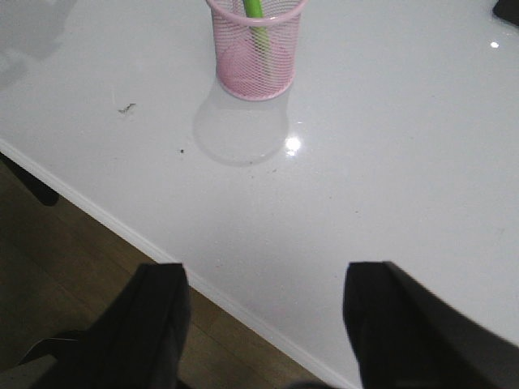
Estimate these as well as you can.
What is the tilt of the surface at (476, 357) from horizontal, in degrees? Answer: 49
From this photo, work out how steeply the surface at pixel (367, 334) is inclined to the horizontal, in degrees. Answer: 90
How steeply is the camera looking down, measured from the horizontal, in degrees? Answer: 64
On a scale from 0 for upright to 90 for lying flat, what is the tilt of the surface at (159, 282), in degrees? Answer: 47
